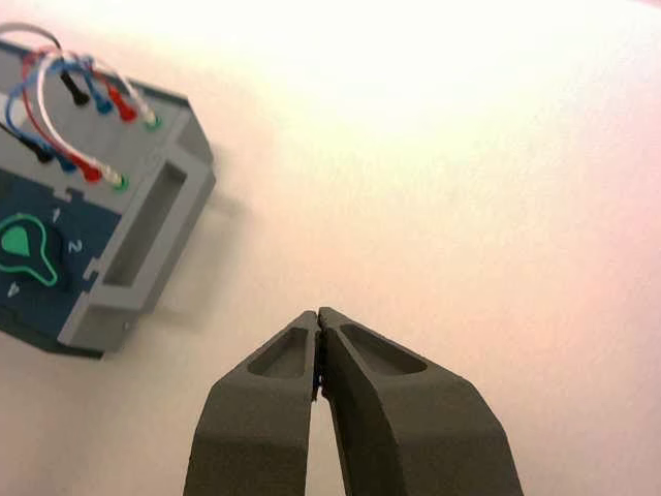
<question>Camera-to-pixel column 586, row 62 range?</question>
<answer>roughly 17.9 in</answer>
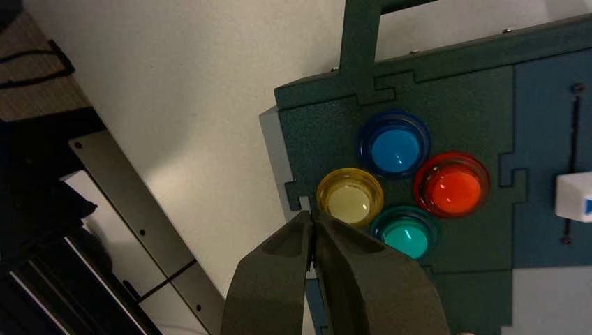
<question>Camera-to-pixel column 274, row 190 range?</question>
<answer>roughly 10.0 in</answer>
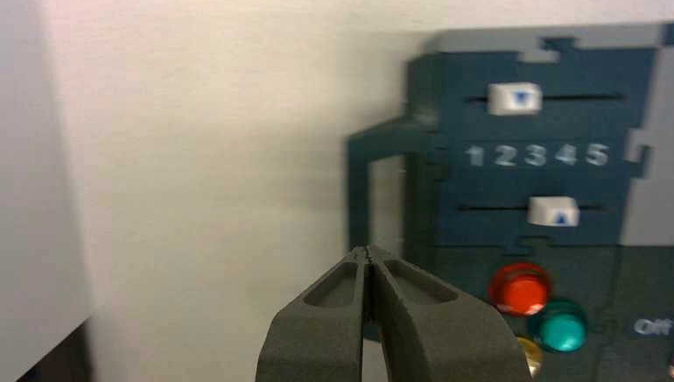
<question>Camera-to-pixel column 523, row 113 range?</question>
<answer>roughly 7.3 in</answer>
